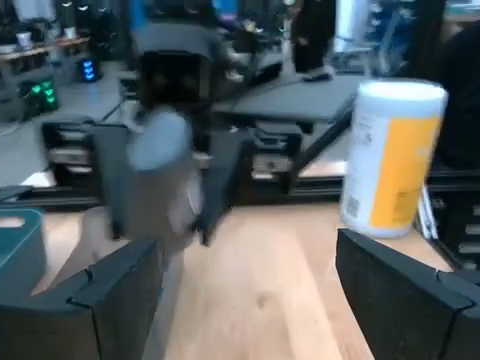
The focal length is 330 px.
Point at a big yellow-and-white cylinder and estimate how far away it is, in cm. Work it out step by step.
Location: (391, 154)
Opposite edges: (349, 149), (429, 165)
Size in pixels = √((429 - 349)² + (165 - 149)²) = 82 px
Actual size ≈ 10.7 cm
Depth = focal length · actual size / size in pixels = 330 · 10.7 / 82 = 43.1 cm
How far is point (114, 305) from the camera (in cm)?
6.8
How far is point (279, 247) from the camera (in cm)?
47.7
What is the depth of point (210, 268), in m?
0.445
